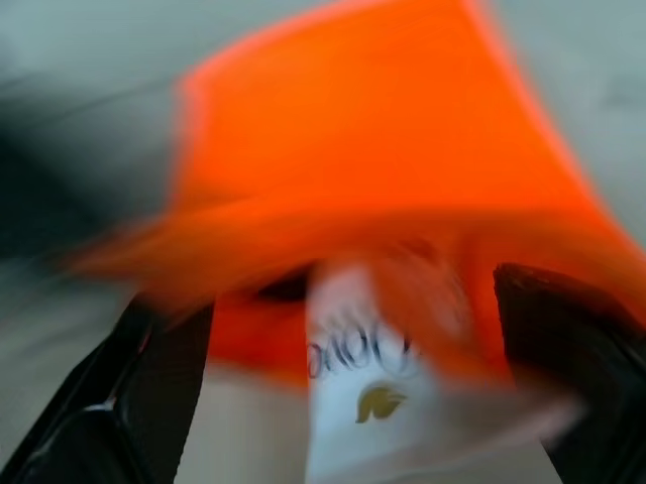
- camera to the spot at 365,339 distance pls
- Approx. 10.2 centimeters.
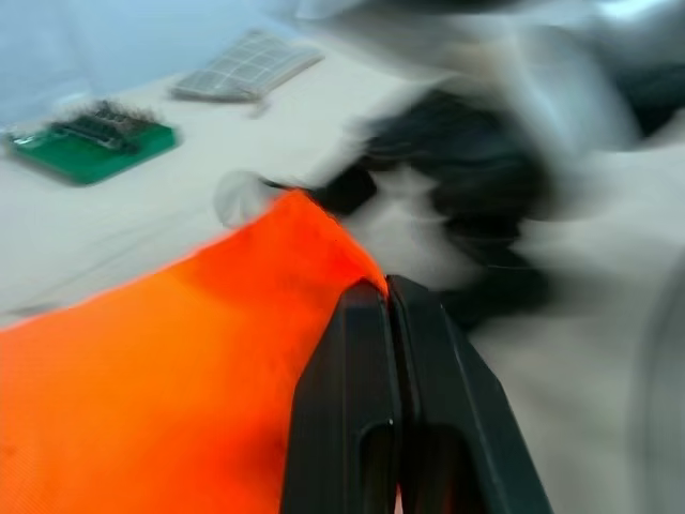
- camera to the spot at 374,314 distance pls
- Approx. 7.5 centimeters.
